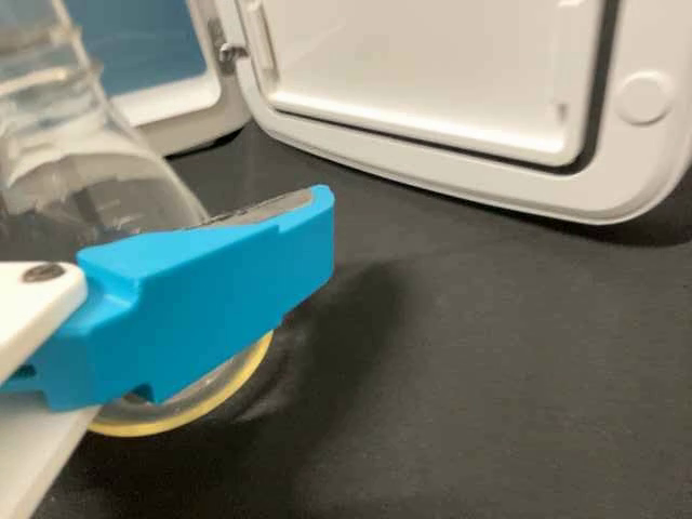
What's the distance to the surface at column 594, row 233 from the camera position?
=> Close to 19.2 centimetres.
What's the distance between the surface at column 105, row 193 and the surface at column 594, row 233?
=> ~17.7 centimetres
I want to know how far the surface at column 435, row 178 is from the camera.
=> Estimated at 22.6 centimetres.
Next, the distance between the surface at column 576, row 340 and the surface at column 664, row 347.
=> The distance is about 2.4 centimetres.
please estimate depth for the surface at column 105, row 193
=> Close to 11.5 centimetres.
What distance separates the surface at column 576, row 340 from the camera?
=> It's roughly 15.5 centimetres from the lens.
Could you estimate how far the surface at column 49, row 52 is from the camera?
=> Roughly 10.5 centimetres from the viewpoint.
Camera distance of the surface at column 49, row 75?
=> That's 10.6 centimetres.
